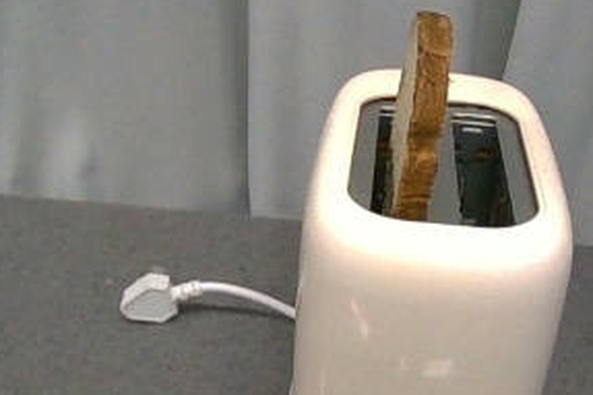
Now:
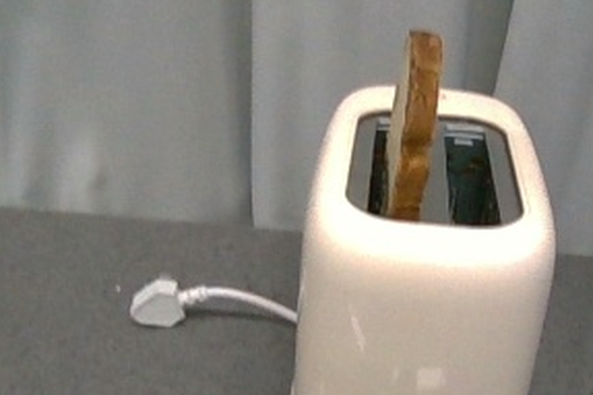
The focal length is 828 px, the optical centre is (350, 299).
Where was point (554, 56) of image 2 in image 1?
[567, 38]
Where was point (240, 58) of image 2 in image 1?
[236, 39]
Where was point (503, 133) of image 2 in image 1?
[514, 120]
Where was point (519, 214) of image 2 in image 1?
[534, 210]
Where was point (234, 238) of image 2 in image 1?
[230, 228]
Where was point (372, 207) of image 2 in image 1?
[376, 202]
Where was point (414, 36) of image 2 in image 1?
[422, 17]
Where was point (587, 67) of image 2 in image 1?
out of view
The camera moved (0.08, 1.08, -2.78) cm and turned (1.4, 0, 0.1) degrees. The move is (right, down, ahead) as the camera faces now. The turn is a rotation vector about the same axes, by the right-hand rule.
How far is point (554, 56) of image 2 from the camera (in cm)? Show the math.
In image 1: (567, 38)
Lens distortion: small
Corrected for the turn = (567, 38) rotated by (-1.4, 0, -0.1) degrees = (565, 60)
Shift in x = 565 − 554 = 11 px
Pixels from centre = 565 − 350 = 215 px
Depth = (focal length × move right − pixels from centre × move ahead) ÷ shift = (828 × 0.08 − 215 × (-2.78)) ÷ 11 = (66.24 − (-597.7)) ÷ 11 = 663.94 ÷ 11 = 60.4 cm
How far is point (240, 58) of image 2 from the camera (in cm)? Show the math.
In image 1: (236, 39)
Lens distortion: small
Corrected for the turn = (236, 39) rotated by (-1.4, 0, -0.1) degrees = (236, 61)
Shift in x = 236 − 240 = -4 px, too small to triangulate
Depth by eye ≈ 64.2 cm
